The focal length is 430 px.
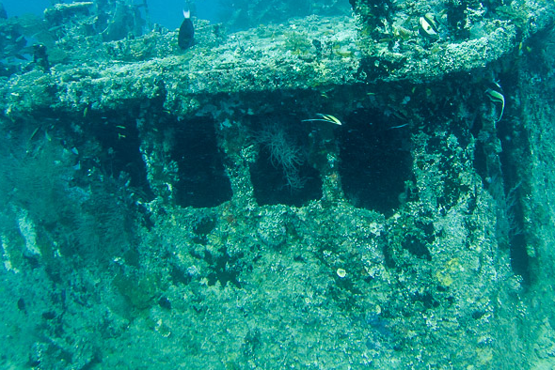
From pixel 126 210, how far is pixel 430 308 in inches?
113

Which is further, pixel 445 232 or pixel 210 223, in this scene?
pixel 210 223

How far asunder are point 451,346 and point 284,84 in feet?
7.45

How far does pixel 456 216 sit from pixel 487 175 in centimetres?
45

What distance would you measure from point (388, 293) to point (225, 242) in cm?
145

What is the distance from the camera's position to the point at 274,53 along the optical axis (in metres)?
3.21

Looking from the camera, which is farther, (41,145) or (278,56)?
(41,145)

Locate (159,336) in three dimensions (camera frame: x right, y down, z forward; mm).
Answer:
(-1096, 1452, 4518)

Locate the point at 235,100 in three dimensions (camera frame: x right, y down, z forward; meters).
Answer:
(-0.29, -0.65, 3.32)

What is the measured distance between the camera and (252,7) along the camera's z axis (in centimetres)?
1267

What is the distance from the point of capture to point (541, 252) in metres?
3.70

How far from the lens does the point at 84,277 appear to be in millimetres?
4807

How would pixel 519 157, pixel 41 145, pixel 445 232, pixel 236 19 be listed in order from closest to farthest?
pixel 445 232
pixel 519 157
pixel 41 145
pixel 236 19

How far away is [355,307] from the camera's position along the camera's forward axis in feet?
11.2

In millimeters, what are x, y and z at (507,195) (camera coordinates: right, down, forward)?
(2009, 92, 3544)

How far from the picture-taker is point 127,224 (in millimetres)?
4389

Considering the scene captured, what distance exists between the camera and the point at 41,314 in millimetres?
5235

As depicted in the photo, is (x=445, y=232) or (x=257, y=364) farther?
(x=257, y=364)

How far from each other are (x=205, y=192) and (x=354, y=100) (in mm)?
1627

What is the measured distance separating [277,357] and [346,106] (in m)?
2.27

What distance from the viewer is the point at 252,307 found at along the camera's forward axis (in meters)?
3.88

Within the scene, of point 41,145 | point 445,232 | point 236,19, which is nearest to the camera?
point 445,232

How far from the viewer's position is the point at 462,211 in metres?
2.91
